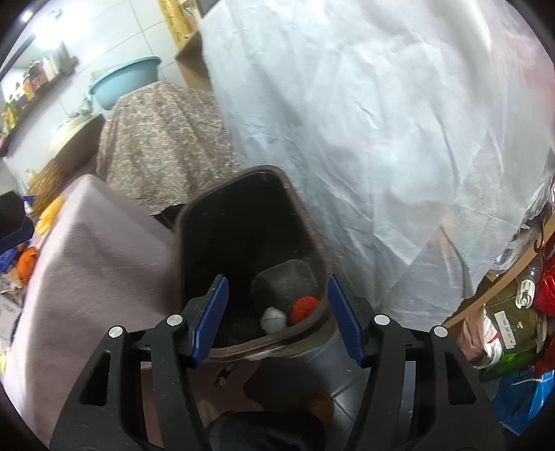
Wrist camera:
checking depth order, the spot at pixel (340, 223) or the spot at pixel (272, 370) nearer the camera?
The spot at pixel (340, 223).
Depth estimate for the spot at pixel (206, 244), please.
411 millimetres.
What's the range from the camera to the spot at pixel (302, 189)?
418 millimetres.
